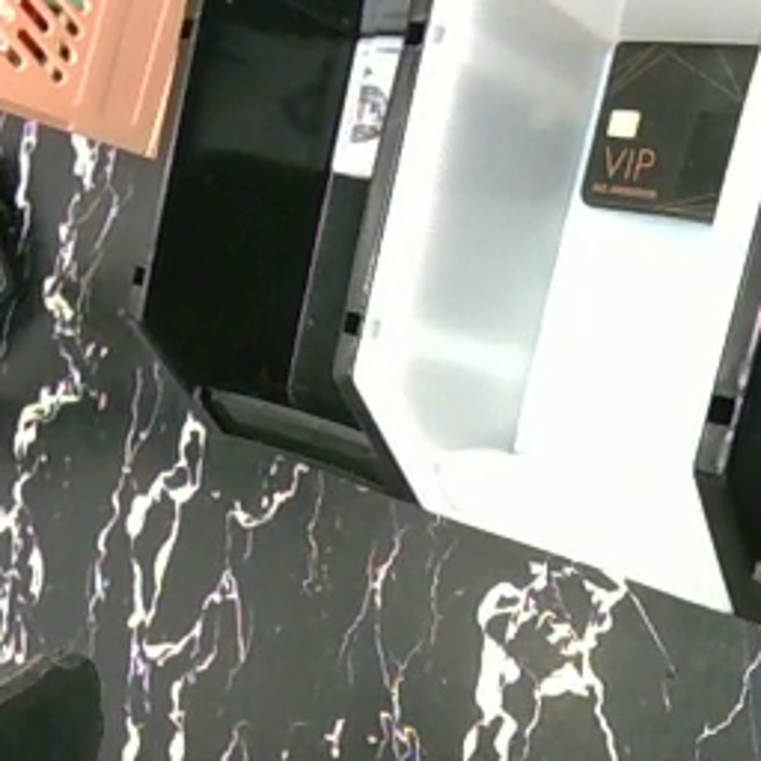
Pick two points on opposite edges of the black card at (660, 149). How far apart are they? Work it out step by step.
Actual size ≈ 5.4 cm
Endpoints: (644, 213), (687, 46)
Apparent size = √((687 - 644)² + (213 - 46)²) = 172 px
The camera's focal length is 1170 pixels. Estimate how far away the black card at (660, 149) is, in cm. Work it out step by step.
Distance from the camera = focal length · actual size / apparent size = 1170 · 5.4 / 172 = 36.7 cm
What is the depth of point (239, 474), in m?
0.509
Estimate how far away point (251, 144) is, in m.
0.443
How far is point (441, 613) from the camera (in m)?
0.440
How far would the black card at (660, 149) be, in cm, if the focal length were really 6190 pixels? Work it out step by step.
Distance from the camera = focal length · actual size / apparent size = 6190 · 5.4 / 172 = 194.3 cm
